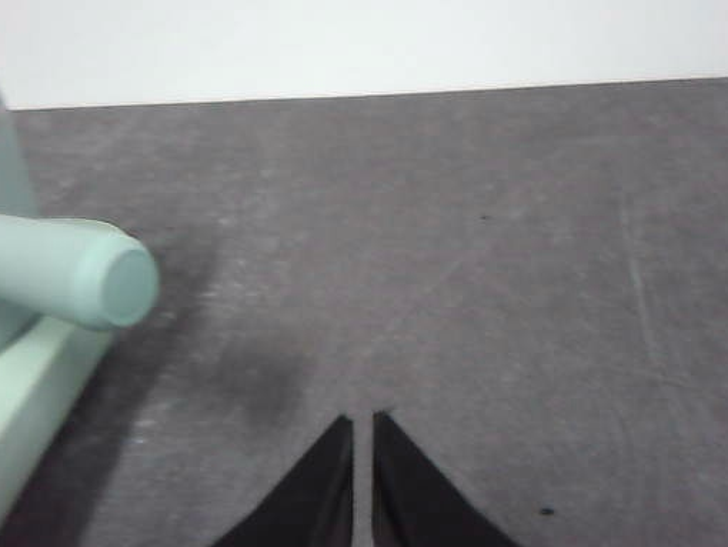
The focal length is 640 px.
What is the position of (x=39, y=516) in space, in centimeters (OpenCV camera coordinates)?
(-13.0, 9.8, 25.8)

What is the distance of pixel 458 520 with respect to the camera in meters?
0.082

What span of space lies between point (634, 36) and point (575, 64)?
60 mm

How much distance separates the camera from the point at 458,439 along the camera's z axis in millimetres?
284

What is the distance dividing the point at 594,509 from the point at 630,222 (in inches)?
9.50

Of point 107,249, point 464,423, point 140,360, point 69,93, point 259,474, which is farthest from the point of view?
point 69,93

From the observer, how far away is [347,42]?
665 mm

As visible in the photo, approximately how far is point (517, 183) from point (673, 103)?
23.9 centimetres

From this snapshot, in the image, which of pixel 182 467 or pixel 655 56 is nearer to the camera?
pixel 182 467

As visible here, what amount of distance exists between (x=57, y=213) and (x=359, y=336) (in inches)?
11.05

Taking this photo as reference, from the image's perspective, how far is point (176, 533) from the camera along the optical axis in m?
0.249

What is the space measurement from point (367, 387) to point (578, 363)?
106 millimetres

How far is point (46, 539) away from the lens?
0.816 ft

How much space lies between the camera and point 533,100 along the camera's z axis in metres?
0.650

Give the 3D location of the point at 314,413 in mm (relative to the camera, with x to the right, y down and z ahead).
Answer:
(-23, 66, 301)

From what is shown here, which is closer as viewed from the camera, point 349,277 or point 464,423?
point 464,423

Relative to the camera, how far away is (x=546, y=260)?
1.319 ft

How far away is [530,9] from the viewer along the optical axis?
2.104 ft

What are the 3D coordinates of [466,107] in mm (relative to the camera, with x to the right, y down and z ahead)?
(101, -165, 643)

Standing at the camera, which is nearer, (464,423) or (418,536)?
(418,536)

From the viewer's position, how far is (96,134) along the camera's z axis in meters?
0.629

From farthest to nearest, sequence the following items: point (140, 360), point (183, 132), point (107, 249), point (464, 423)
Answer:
point (183, 132) → point (140, 360) → point (464, 423) → point (107, 249)

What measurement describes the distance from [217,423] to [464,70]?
0.501 m
